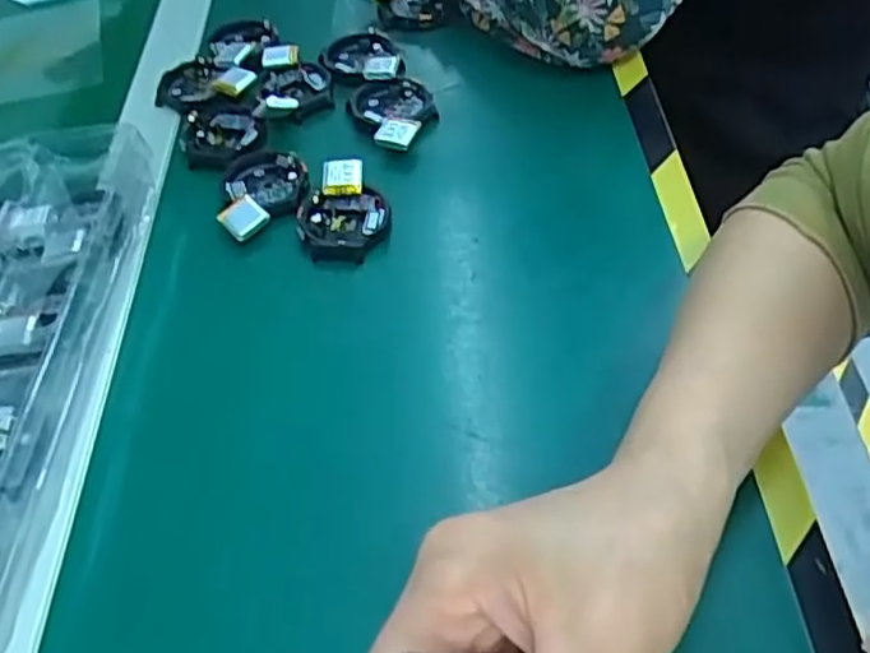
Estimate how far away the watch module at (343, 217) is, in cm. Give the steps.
Edges: (347, 158), (346, 261)
True size: about 5.6 cm
Size in pixels = sqrt((347 - 346)^2 + (261 - 158)^2) = 103 px
Focal length: about 780 px
Distance from the camera = focal length * true size / size in pixels = 780 * 5.6 / 103 = 42.4 cm
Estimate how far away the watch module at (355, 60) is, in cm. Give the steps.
Edges: (319, 62), (399, 51)
True size: about 5.2 cm
Size in pixels = sqrt((399 - 319)^2 + (62 - 51)^2) = 81 px
Distance from the camera = focal length * true size / size in pixels = 780 * 5.2 / 81 = 50.1 cm
